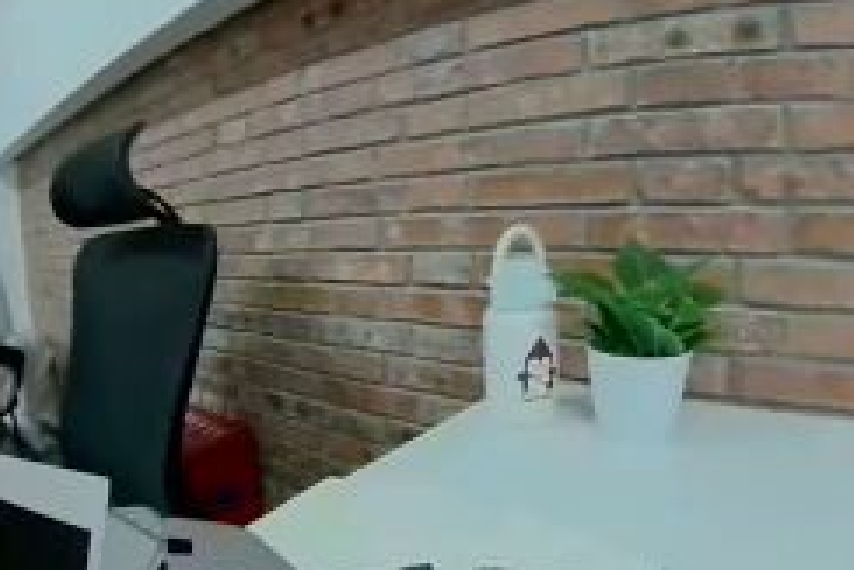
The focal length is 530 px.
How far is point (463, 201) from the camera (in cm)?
80.3
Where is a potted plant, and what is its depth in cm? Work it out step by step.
Pixel: (645, 309)
Edge pixels: (627, 243), (676, 414)
Size in the image = sqrt((676 - 627)**2 + (414 - 243)**2) = 178 px
True size ~ 18.2 cm
Depth = focal length * true size / size in the image = 530 * 18.2 / 178 = 54.2 cm
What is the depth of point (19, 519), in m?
0.120
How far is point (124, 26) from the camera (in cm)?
110.8
